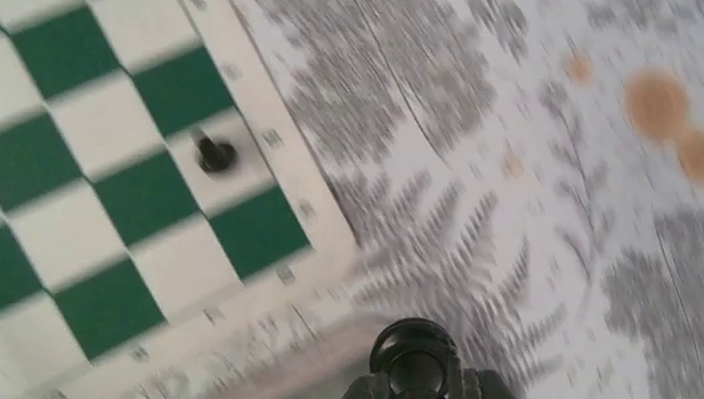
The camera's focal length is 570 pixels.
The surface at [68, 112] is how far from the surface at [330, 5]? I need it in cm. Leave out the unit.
13.0
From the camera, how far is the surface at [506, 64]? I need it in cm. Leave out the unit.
29.6
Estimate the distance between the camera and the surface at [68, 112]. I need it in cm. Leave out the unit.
27.1
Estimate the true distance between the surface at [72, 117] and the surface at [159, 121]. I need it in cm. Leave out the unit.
3.7
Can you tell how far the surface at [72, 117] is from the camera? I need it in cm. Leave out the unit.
27.1
